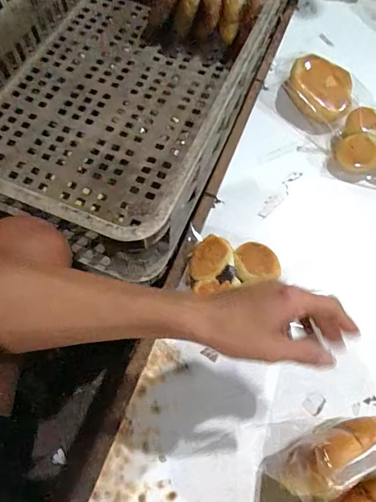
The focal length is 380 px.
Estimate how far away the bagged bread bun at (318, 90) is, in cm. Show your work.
Endpoints: (318, 55), (318, 123)
Actual span: about 11.2 cm
Span in the image = 123 - 55 = 68 px
Depth = focal length * actual span / span in the image = 380 * 11.2 / 68 = 62.6 cm
